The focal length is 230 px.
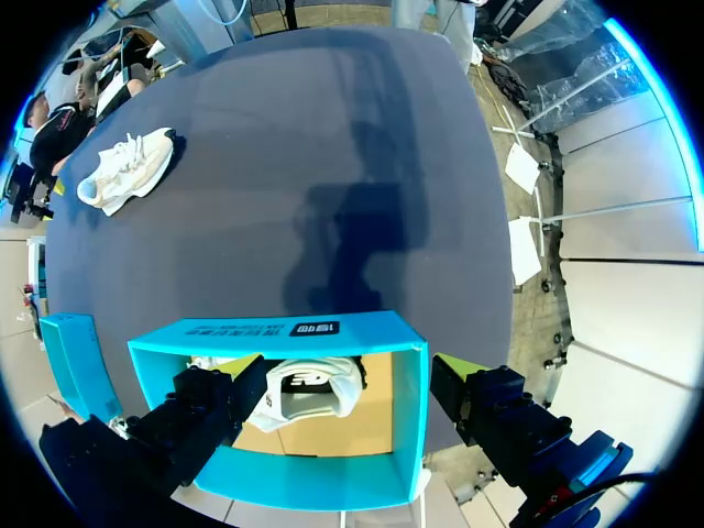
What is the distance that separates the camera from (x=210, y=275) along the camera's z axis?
1.083 feet

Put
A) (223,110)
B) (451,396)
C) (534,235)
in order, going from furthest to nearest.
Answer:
(534,235) > (223,110) > (451,396)

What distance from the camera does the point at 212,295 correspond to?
0.331m

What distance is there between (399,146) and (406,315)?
26.9 centimetres

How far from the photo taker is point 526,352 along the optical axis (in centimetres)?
117.1

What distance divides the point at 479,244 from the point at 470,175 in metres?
0.122

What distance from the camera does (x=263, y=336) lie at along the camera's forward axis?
246 millimetres

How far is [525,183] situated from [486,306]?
4.390 feet

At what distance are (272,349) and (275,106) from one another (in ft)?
1.282

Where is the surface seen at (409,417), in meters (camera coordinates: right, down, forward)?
(0.075, 0.186, 0.242)

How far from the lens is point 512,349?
3.806ft

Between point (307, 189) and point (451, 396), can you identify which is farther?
point (307, 189)

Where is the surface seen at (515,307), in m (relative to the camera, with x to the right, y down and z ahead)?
(1.009, 0.235, 1.150)

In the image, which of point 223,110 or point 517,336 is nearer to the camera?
point 223,110

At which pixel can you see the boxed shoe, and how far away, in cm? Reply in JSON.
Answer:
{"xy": [315, 392], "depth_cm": 28.8}

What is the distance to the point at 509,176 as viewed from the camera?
111.7cm

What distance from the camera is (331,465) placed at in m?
0.317

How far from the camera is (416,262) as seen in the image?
34.1cm
